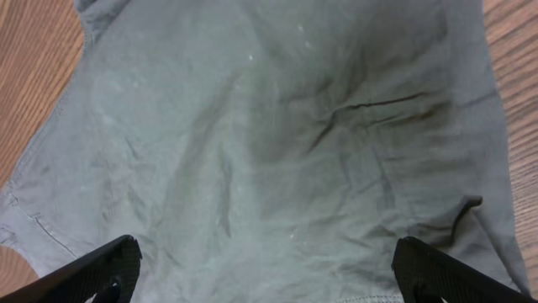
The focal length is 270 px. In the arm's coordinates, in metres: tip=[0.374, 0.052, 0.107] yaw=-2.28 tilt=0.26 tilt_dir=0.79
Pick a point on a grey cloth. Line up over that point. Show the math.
Grey cloth: pixel (271, 135)
Where the gripper would land: (308, 137)
Error right in the image ≈ -0.028 m
Error up in the image ≈ -0.001 m
Image right, in the arm's axes = (cos(yaw), sin(yaw)) = (cos(-2.28), sin(-2.28)) = (-0.651, -0.759)
Image up, in the arm's axes = (-sin(yaw), cos(yaw)) = (0.759, -0.651)
Move = error right · image right + error up · image up = -0.028 · (-0.651, -0.759) + (-0.001) · (0.759, -0.651) = (0.017, 0.022) m
Target = tip + move = (0.374, 0.052) + (0.017, 0.022) = (0.391, 0.074) m
Distance to move = √(0.017² + 0.022²) = 0.028 m
Already lined up (within 0.02 m)? 0.028 ≥ 0.02, so no
